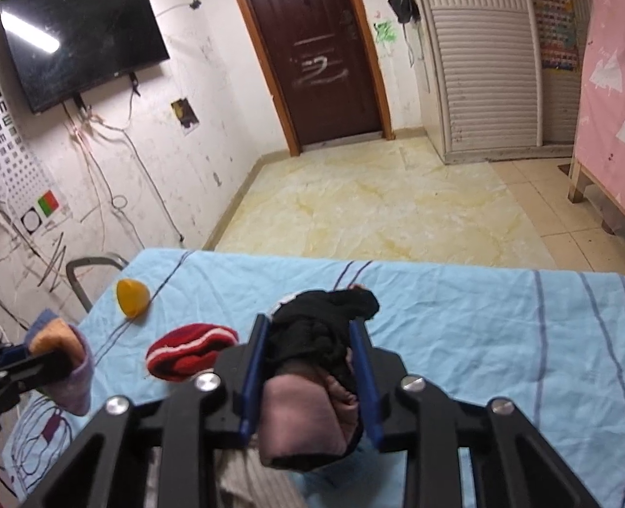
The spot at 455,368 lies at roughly 0.17 m from the camera.
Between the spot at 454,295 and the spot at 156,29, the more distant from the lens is the spot at 156,29.
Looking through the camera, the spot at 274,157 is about 2.63 m away.
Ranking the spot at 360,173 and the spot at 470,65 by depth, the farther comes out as the spot at 360,173.
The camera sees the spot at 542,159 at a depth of 1.60 m.
